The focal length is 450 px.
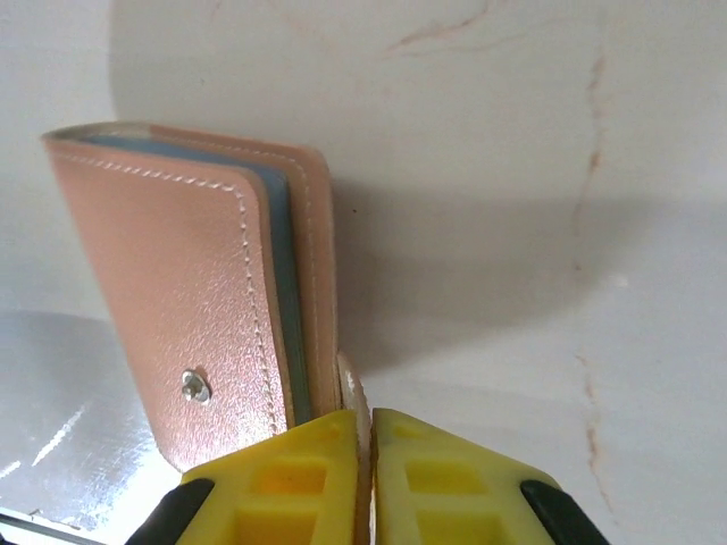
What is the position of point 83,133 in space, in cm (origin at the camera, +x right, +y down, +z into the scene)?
(-6.6, -3.3, 10.5)

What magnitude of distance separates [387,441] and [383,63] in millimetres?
72

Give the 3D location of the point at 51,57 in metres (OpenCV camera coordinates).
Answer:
(-0.077, -0.054, 0.110)

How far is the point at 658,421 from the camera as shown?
0.108 meters

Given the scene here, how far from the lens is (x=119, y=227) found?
100 millimetres

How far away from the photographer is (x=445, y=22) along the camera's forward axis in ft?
0.272

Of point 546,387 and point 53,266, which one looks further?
point 53,266

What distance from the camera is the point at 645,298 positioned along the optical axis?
0.096 meters

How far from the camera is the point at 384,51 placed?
0.088 metres

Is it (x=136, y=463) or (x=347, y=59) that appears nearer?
(x=347, y=59)

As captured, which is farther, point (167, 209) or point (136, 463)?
point (136, 463)

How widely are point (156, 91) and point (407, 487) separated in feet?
0.335

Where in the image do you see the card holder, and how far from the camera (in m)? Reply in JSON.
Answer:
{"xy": [187, 284], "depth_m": 0.097}

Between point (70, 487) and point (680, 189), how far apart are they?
270 mm

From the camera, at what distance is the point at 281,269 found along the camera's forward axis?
86 millimetres

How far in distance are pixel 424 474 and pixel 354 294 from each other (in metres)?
0.054

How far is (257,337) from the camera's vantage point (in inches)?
3.58

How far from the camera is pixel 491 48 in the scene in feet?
0.272
